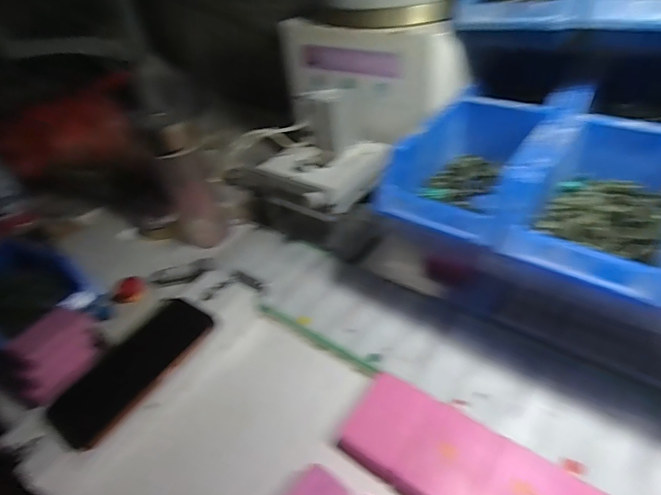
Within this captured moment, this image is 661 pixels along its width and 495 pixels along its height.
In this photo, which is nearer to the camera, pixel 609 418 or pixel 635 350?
pixel 609 418

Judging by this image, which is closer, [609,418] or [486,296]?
[609,418]

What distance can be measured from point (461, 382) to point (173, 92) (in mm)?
963

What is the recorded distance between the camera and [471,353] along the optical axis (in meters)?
0.426

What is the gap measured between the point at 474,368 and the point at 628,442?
0.431 feet

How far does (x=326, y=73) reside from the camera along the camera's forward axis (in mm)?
599

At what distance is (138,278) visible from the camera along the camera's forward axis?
53.8 cm

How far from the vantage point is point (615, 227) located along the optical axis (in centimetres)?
35.8

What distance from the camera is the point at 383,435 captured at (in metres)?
0.371

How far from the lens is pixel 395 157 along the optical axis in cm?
41.7

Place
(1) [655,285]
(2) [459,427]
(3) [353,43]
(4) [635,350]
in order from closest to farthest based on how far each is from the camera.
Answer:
(1) [655,285]
(2) [459,427]
(4) [635,350]
(3) [353,43]

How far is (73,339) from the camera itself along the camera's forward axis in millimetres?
470

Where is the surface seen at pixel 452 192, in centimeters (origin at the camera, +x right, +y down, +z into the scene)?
(13.1, -5.9, 44.8)

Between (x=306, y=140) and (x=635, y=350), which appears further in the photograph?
(x=306, y=140)

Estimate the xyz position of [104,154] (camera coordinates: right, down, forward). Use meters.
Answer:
(-0.496, -0.205, 0.917)

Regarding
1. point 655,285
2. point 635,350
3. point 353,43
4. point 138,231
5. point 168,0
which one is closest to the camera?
point 655,285

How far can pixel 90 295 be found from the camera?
536 millimetres

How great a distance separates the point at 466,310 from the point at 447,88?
0.268 meters

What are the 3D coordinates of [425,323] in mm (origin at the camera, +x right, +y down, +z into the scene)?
(106, 84, 464)

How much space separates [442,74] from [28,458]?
0.572 metres

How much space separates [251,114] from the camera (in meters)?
1.331

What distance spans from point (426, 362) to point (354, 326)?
3.48 inches

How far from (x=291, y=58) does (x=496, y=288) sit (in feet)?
1.396
